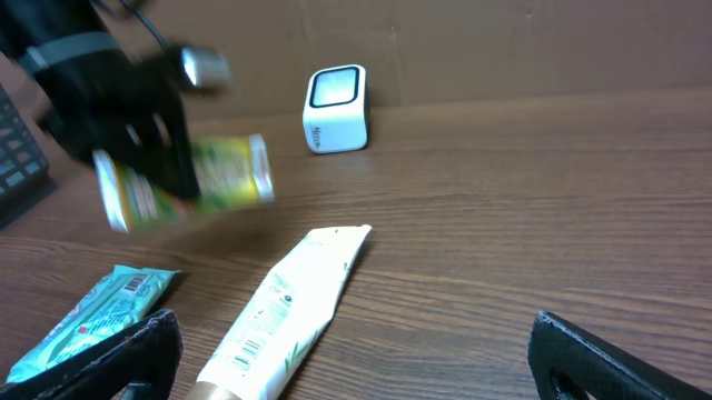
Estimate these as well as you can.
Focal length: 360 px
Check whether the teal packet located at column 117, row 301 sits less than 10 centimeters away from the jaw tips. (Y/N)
N
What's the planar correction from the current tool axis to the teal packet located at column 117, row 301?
left 21.9 centimeters; down 15.3 centimeters
